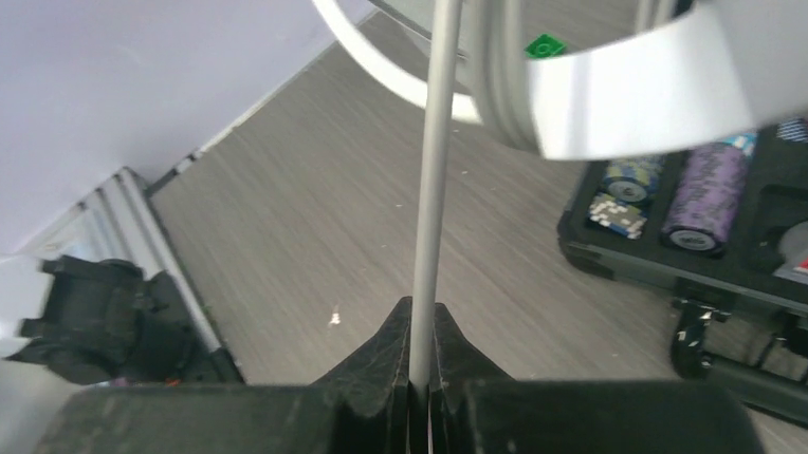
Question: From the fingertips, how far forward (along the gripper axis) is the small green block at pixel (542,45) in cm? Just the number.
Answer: 38.2

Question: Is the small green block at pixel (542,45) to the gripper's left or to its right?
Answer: right

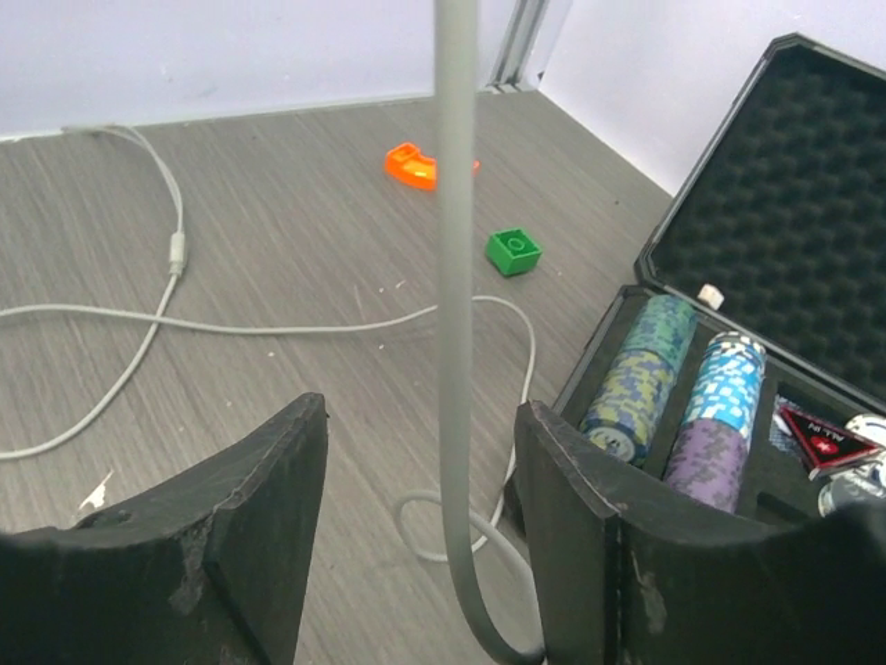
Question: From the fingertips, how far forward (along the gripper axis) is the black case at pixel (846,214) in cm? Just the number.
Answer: 26.7

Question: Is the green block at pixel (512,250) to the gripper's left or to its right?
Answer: right

